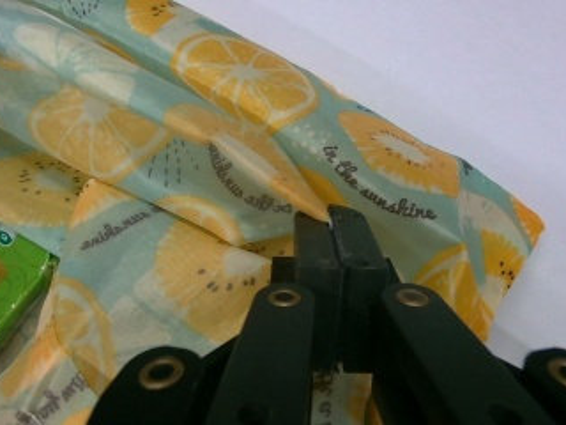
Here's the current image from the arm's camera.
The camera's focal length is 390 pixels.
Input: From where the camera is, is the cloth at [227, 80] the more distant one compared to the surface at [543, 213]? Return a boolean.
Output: false
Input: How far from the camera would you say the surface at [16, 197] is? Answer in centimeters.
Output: 12.8 centimeters
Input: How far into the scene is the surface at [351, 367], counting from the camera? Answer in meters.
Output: 0.079 meters
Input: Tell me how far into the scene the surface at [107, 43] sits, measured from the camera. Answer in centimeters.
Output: 12.1 centimeters
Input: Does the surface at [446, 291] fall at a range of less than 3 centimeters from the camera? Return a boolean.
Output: false
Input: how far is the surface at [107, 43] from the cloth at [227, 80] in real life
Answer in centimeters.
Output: 4.8 centimeters
